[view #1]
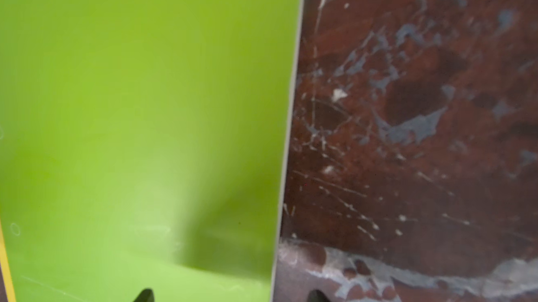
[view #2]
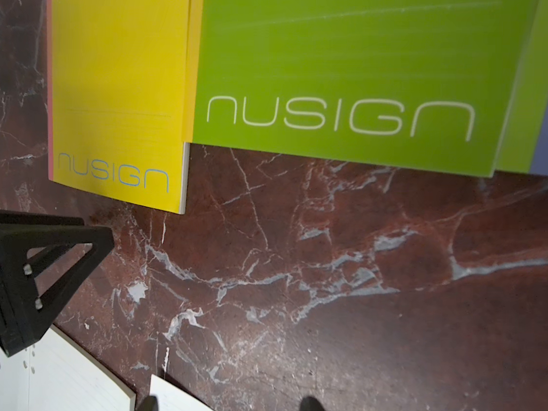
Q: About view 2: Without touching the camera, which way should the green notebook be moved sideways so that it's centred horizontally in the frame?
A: left
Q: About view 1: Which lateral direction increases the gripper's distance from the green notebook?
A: right
